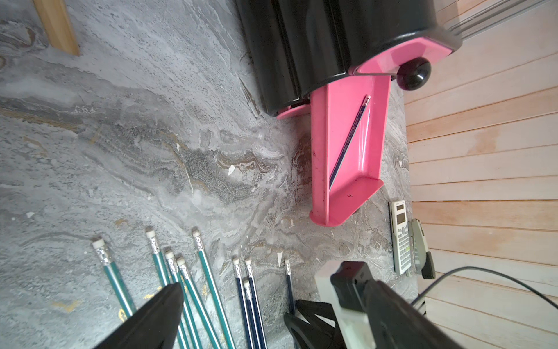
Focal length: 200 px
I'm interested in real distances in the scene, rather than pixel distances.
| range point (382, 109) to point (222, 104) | 10in. |
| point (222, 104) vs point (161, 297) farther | Point (222, 104). |
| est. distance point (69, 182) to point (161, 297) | 5in. |
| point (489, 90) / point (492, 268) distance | 17in. |
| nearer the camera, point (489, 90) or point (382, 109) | Point (382, 109). |
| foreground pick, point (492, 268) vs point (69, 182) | Point (69, 182). |
